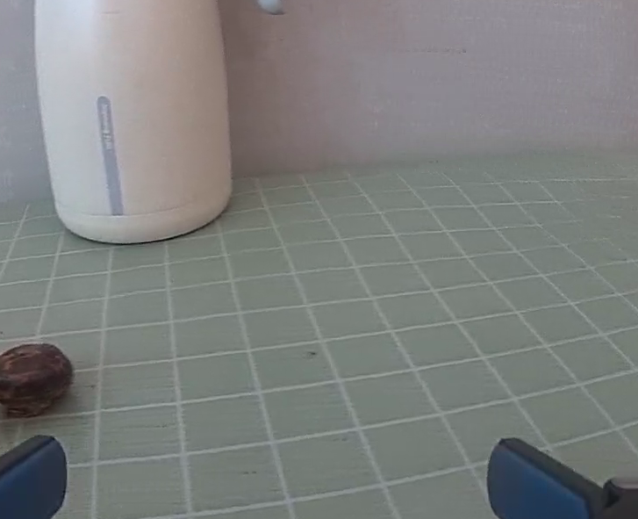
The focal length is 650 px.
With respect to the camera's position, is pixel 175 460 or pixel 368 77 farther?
pixel 368 77

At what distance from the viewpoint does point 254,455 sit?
255mm

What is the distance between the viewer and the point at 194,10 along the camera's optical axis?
15.20 inches

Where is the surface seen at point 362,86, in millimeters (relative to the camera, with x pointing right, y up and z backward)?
(38, 147, -541)

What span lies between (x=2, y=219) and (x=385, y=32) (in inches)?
13.62

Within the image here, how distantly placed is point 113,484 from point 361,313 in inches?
6.46

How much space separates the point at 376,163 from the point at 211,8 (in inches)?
8.90

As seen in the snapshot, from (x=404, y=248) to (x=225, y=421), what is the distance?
0.190 metres

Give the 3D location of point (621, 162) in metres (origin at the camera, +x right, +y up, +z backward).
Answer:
(0.297, 0.096, -0.588)

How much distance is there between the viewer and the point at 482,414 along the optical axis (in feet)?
0.903

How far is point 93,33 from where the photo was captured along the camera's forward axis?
365mm

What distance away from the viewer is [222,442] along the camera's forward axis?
26.2cm

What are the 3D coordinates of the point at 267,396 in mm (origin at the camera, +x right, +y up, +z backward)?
(-23, -61, -289)

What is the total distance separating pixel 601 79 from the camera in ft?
1.912

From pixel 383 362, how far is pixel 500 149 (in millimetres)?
348

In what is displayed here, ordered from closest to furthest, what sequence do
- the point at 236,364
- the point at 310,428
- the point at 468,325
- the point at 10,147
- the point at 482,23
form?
the point at 310,428
the point at 236,364
the point at 468,325
the point at 10,147
the point at 482,23

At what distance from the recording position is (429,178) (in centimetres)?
51.8

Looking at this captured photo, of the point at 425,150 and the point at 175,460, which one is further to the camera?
the point at 425,150

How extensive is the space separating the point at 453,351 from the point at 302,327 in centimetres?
7.9

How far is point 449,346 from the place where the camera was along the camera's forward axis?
324 mm

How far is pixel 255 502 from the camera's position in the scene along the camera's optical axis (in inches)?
9.12

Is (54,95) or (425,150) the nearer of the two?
(54,95)

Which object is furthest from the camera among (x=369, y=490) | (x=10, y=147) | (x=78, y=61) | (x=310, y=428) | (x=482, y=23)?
(x=482, y=23)
